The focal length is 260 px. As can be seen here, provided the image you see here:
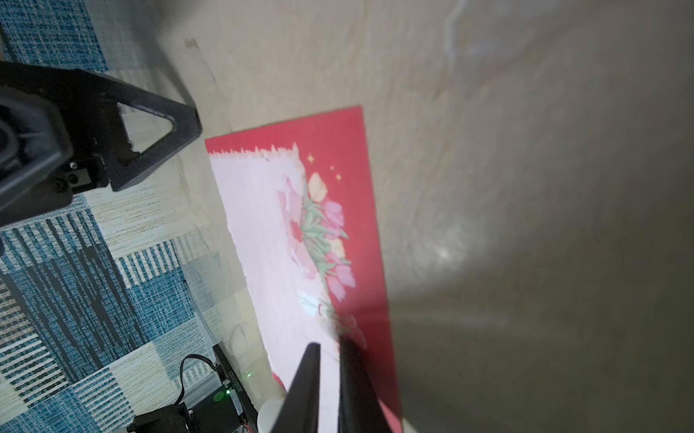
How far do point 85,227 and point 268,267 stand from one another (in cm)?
56.9

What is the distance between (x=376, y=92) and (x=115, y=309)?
72.7 centimetres

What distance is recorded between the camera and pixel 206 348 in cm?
64.6

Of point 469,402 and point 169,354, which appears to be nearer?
point 469,402

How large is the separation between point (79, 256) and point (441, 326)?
677 millimetres

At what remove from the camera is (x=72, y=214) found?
459 mm

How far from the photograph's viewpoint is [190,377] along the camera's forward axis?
0.672 m

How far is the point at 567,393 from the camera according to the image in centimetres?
4.8

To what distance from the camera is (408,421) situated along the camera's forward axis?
8.6 centimetres

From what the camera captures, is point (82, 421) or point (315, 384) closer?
point (315, 384)

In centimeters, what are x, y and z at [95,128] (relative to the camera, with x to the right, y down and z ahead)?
(-14.9, -4.9, 14.7)

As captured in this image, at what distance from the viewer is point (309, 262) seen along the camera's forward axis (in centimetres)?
9.9

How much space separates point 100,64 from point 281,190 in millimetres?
582

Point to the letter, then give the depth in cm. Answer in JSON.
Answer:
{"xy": [270, 238], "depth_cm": 11.9}

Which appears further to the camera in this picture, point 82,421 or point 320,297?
point 82,421

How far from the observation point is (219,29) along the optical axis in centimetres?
9.0

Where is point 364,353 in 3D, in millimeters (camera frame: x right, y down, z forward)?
(6, 43, 91)

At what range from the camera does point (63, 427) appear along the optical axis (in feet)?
1.724
